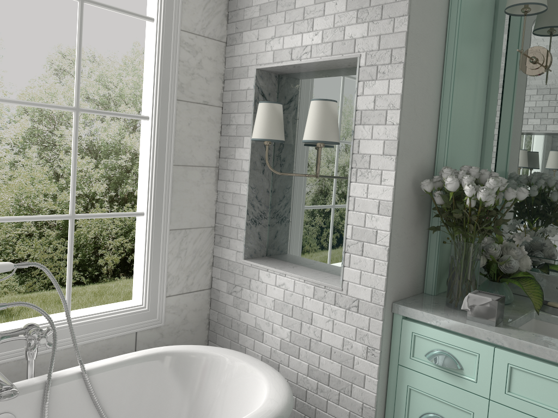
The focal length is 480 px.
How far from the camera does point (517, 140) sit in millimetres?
2504

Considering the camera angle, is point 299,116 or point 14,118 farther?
point 14,118

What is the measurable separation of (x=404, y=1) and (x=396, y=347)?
5.01 ft

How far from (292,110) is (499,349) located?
62.9 inches

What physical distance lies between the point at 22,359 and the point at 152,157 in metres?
1.14

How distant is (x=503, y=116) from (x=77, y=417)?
99.4 inches

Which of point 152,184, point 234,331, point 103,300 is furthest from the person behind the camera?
point 103,300

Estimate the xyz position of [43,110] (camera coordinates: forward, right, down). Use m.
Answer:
(7.02, -3.42, -1.14)

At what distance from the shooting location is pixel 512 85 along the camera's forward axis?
99.3 inches

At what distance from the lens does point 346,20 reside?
228cm

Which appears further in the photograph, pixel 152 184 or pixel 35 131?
pixel 35 131

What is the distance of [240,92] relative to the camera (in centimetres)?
280

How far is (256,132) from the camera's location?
2533 mm

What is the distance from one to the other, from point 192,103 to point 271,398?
1.62 m

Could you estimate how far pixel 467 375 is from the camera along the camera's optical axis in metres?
1.96

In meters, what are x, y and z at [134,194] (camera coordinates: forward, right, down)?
(8.19, -2.46, 0.10)

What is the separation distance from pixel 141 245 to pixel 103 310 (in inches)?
15.2

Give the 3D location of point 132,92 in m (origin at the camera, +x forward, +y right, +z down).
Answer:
(8.00, -2.42, -1.59)

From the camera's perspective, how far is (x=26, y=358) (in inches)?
81.5

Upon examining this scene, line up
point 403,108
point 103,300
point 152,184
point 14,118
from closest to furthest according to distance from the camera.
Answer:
point 403,108, point 152,184, point 14,118, point 103,300

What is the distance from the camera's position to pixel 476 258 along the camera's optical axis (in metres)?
2.12

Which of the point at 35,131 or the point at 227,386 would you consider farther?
the point at 35,131

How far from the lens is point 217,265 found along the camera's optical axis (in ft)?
9.66
